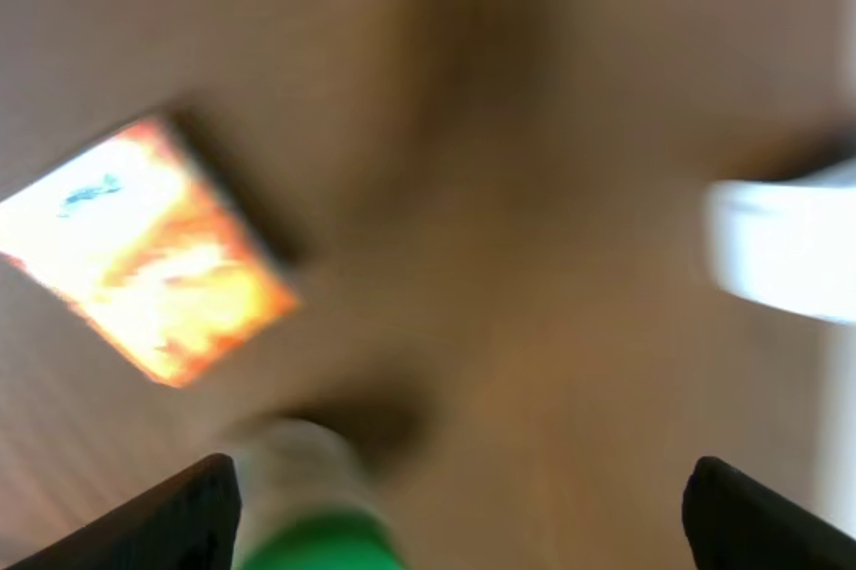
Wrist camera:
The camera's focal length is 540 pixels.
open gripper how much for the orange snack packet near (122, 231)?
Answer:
Roughly 65 mm
